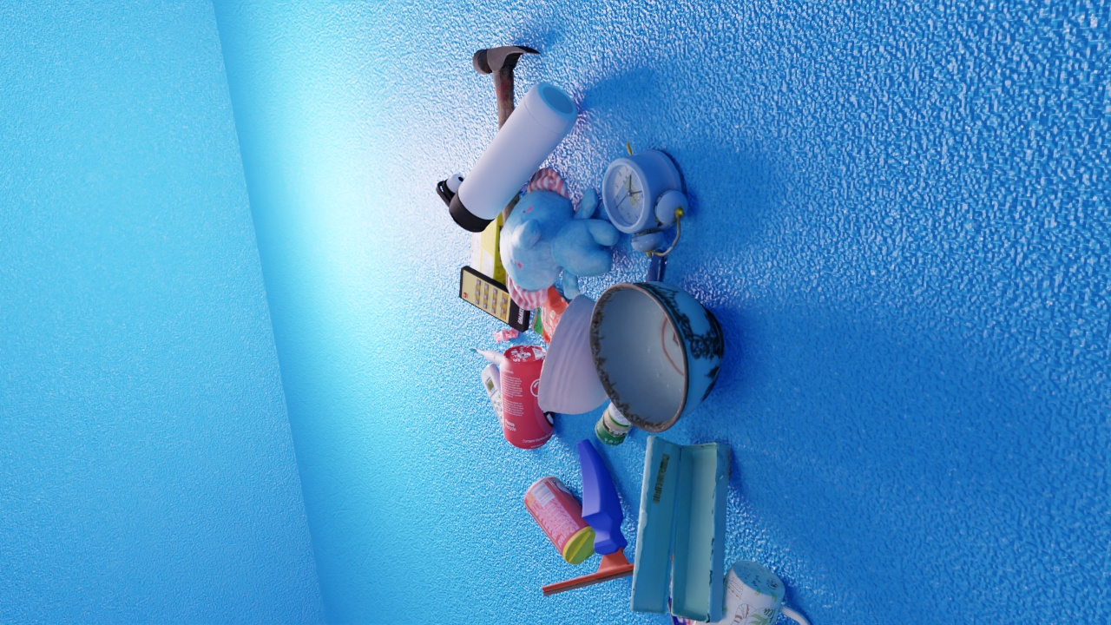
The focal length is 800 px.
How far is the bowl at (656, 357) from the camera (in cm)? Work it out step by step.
Edges: (656, 282), (656, 432)
Physical size parallel to the image plane ≈ 15.9 cm
Size in pixels = 432 - 282 = 150 px
Distance from the camera = focal length · physical size / size in pixels = 800 · 15.9 / 150 = 84.8 cm
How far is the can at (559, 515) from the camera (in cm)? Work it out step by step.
Edges: (535, 481), (590, 556)
Physical size parallel to the image plane ≈ 13.6 cm
Size in pixels = √((590 - 535)² + (556 - 481)²) = 93 px
Distance from the camera = focal length · physical size / size in pixels = 800 · 13.6 / 93 = 117.0 cm
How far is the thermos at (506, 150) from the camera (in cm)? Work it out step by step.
Edges: (564, 92), (459, 225)
Physical size parallel to the image plane ≈ 21.8 cm
Size in pixels = √((564 - 459)² + (225 - 92)²) = 169 px
Distance from the camera = focal length · physical size / size in pixels = 800 · 21.8 / 169 = 103.2 cm
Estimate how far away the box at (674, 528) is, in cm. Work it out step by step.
Edges: (694, 445), (677, 616)
Physical size parallel to the image plane ≈ 18.4 cm
Size in pixels = √((694 - 677)² + (616 - 445)²) = 172 px
Distance from the camera = focal length · physical size / size in pixels = 800 · 18.4 / 172 = 85.6 cm
